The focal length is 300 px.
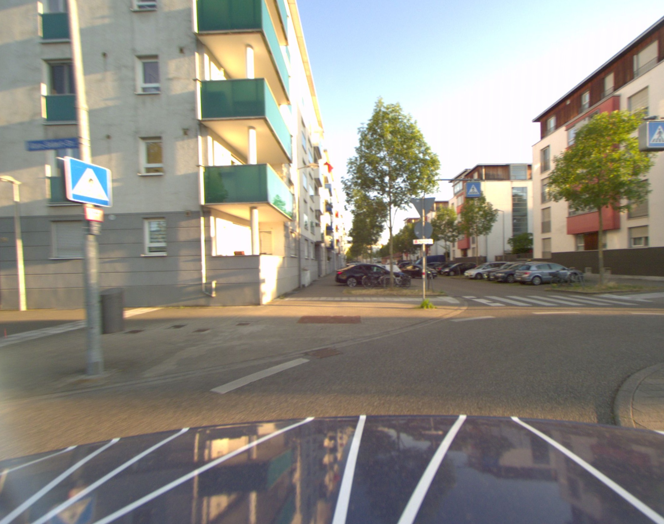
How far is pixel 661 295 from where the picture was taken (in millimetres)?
11477

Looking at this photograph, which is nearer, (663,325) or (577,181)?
(663,325)

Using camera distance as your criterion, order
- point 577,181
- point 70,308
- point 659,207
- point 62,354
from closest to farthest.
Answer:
point 62,354
point 70,308
point 577,181
point 659,207

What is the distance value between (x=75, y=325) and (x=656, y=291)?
22.5 m

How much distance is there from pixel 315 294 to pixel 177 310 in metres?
6.14

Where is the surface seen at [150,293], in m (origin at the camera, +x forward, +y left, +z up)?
(11.06, 6.23, -1.11)

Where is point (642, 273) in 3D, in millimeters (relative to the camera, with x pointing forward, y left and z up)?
(16209, -19171, -737)

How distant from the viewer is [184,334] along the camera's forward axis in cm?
767

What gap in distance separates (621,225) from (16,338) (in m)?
28.4

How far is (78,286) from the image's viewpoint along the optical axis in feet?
37.4

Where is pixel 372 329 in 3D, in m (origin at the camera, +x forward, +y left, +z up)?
(7.66, -1.09, -1.78)

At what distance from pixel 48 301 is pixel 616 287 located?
24.0 m

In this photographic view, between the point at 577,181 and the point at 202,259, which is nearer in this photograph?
the point at 202,259

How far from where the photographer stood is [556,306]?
1048cm

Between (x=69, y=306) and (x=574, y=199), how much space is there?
21.7m

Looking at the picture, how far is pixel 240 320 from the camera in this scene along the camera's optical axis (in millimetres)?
8949

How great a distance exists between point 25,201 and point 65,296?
356 cm

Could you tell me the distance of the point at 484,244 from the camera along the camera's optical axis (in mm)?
39271

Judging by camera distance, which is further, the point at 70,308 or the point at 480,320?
the point at 70,308

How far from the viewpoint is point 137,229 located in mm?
11103

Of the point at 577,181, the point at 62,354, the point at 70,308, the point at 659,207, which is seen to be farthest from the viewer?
the point at 659,207

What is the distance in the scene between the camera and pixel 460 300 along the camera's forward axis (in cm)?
1262

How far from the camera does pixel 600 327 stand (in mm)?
6956
